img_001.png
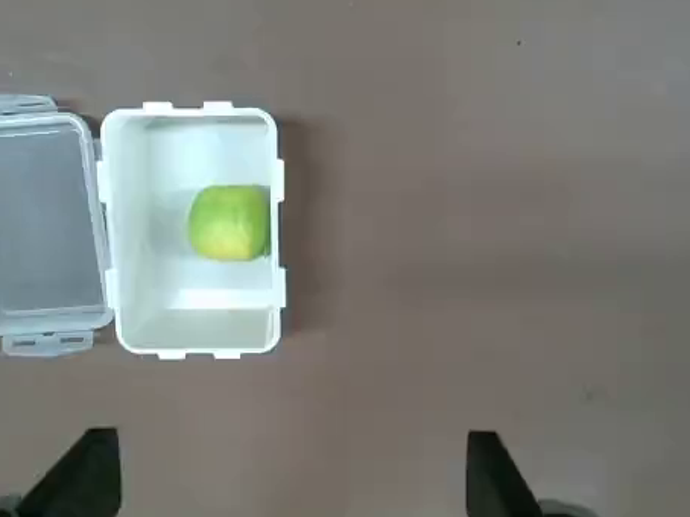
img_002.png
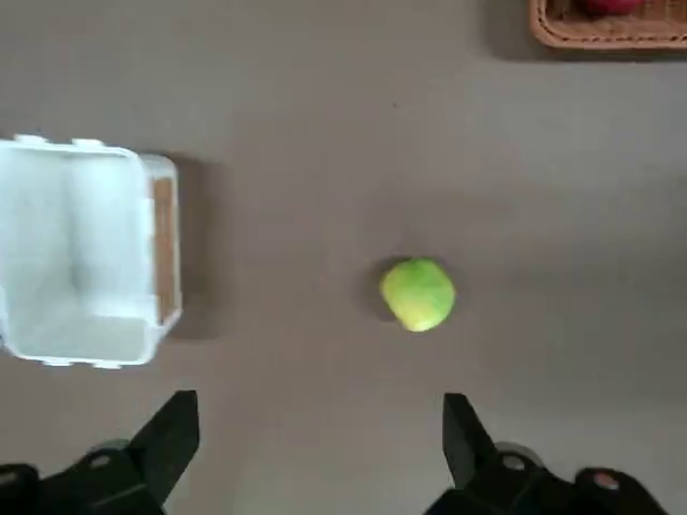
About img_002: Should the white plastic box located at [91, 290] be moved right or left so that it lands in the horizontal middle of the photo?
right

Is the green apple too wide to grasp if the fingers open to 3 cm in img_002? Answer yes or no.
yes

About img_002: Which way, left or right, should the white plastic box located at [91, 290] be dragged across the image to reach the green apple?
right

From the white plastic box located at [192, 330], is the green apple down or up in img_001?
up

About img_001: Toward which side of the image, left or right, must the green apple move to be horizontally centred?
right

